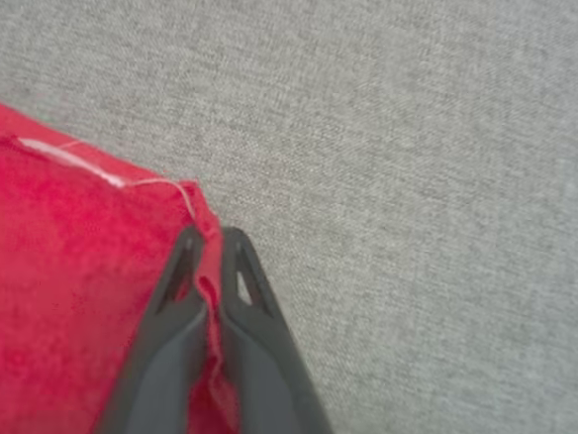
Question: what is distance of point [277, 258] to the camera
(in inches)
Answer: approx. 5.1 inches

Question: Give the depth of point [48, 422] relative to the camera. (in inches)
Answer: approx. 4.1 inches

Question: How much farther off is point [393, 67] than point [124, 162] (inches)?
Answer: approx. 1.1 inches

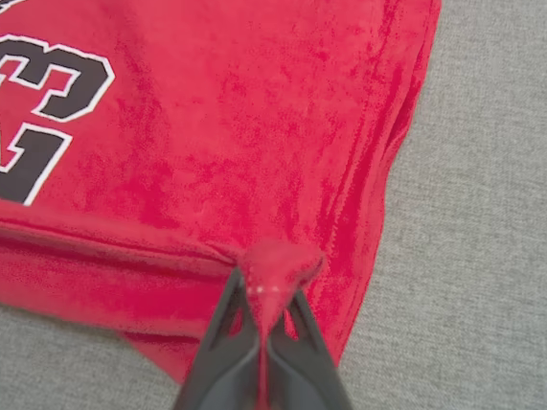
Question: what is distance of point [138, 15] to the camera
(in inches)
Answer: approx. 9.6 inches

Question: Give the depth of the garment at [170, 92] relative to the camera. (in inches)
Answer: approx. 8.6 inches

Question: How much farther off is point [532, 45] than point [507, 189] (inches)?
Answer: approx. 1.5 inches

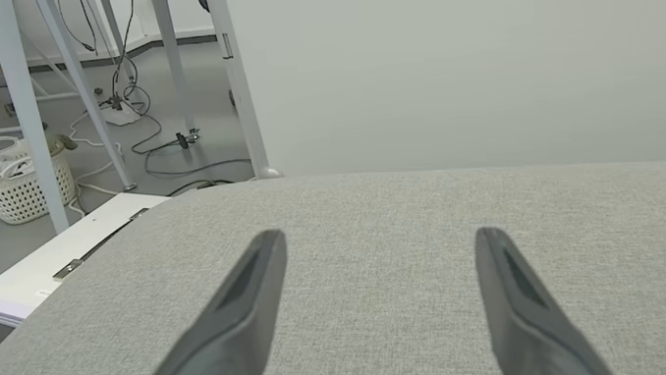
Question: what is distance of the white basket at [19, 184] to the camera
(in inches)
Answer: approx. 50.4 inches

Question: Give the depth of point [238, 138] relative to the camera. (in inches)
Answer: approx. 63.7 inches

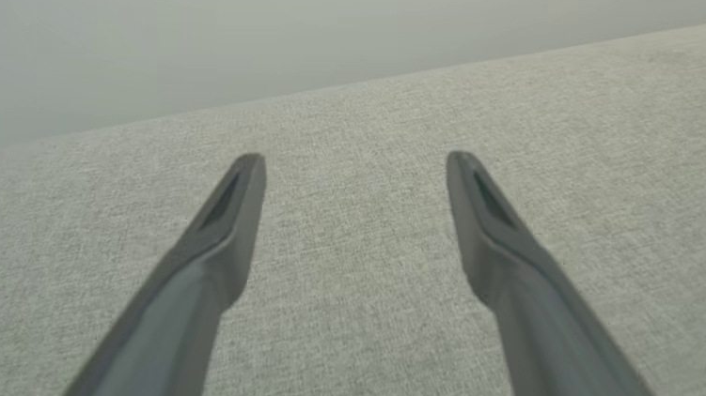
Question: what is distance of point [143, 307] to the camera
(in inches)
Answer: approx. 2.7 inches

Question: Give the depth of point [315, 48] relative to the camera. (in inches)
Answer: approx. 20.6 inches

